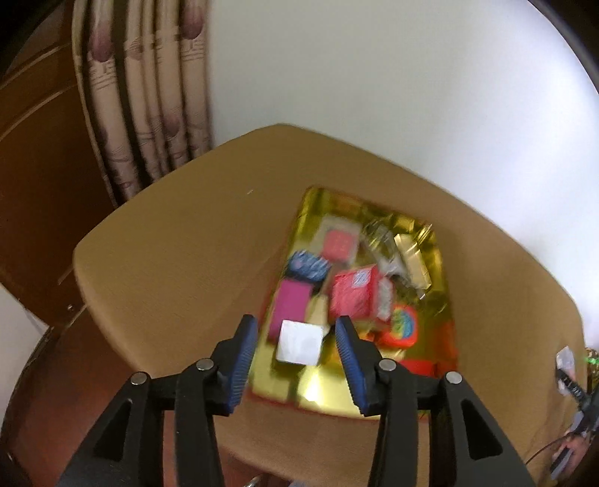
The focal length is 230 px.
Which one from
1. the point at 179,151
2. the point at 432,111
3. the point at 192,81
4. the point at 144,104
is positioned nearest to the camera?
the point at 432,111

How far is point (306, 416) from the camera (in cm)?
15.8

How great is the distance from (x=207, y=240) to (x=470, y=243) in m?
0.429

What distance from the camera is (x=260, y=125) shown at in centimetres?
60.4

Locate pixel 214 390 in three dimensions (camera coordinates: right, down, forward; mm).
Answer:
(-28, 46, 66)

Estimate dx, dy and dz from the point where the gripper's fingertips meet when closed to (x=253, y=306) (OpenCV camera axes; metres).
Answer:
(-0.041, 0.014, 0.087)

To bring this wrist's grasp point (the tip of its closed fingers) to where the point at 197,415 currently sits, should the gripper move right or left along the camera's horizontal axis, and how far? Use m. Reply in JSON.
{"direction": "left", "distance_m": 0.028}

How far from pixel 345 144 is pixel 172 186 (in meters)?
0.386

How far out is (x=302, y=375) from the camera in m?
0.179

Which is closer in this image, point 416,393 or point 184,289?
point 416,393

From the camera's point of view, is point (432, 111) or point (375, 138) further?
point (375, 138)

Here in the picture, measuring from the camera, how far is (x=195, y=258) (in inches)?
9.54

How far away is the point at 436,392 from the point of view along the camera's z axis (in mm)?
61

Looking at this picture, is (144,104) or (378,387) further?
(144,104)

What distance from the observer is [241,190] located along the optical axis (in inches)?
12.88

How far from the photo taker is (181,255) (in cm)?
24.2

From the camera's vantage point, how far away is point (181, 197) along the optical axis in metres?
0.305

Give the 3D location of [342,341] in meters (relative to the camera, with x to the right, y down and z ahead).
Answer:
(0.021, 0.038, 0.098)

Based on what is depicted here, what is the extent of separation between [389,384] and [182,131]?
0.811m

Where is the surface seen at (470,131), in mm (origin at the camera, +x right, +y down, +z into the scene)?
(372, -267, 332)

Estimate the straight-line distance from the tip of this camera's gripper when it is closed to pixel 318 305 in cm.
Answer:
7.3

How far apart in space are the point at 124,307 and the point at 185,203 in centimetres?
17.0

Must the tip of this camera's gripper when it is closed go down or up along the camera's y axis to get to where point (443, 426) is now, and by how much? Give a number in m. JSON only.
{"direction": "down", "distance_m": 0.020}

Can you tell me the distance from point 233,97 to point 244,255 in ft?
1.961

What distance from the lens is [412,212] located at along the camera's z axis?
35.2 cm

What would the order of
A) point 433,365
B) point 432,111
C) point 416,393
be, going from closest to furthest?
point 416,393
point 433,365
point 432,111

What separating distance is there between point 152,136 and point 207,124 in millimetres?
229
